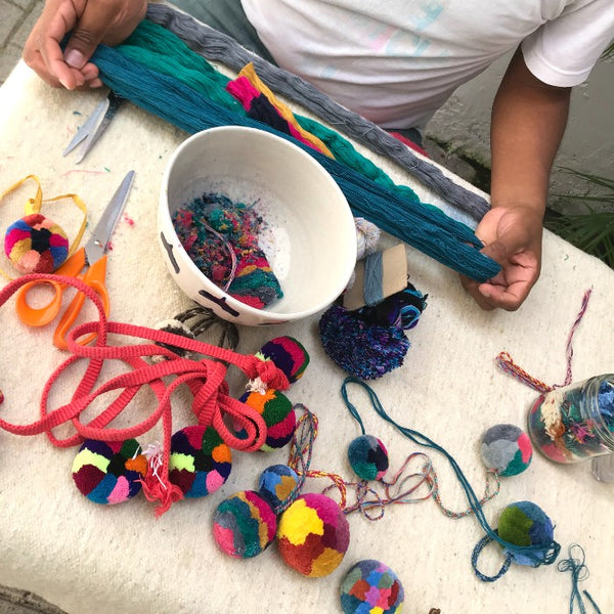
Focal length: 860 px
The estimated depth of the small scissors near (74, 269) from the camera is 80 centimetres.
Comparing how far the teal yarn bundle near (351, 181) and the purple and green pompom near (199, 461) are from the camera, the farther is the teal yarn bundle.
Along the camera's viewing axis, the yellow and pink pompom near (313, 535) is 76 centimetres out.
